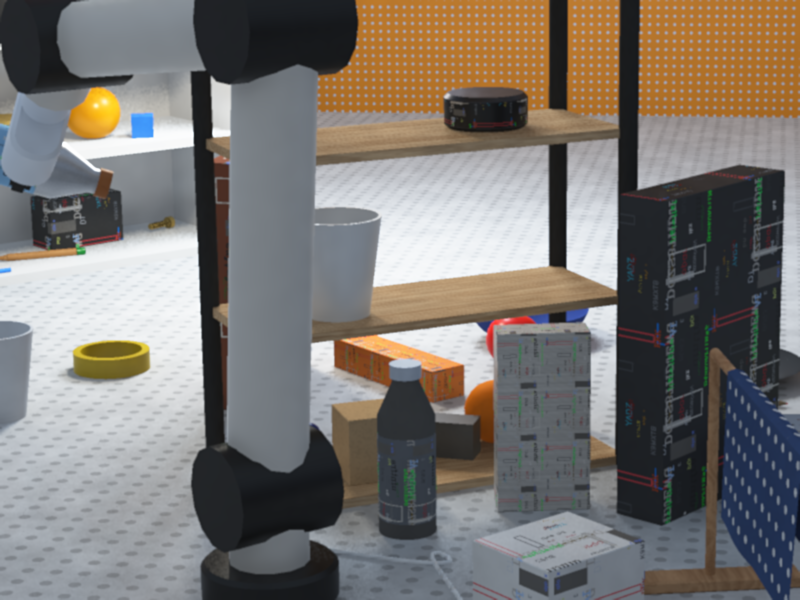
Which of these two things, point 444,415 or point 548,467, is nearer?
point 548,467

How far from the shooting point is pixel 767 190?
1.976 meters

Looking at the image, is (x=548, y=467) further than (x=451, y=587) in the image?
Yes

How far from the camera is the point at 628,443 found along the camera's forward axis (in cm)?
194.0

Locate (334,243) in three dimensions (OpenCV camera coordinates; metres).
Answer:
(-0.063, -0.054, 1.949)

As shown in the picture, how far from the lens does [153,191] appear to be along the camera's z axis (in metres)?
3.281

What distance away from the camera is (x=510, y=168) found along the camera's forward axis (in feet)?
12.423

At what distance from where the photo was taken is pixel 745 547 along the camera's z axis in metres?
1.597

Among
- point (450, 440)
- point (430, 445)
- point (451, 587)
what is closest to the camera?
point (451, 587)

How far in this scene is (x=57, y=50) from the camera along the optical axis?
184.4 centimetres

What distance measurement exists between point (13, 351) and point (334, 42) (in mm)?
797

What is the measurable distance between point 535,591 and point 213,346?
0.569m

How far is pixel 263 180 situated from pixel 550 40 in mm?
604

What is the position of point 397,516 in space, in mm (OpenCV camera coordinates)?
(-2, 203, 1902)

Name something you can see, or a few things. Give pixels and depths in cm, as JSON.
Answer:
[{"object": "bottle", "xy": [406, 456], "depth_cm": 188.6}, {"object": "can", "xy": [485, 109], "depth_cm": 200.4}]

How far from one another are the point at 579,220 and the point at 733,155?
680 millimetres

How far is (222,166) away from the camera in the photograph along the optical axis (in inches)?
88.56

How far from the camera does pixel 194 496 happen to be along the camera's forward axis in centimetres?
176.1
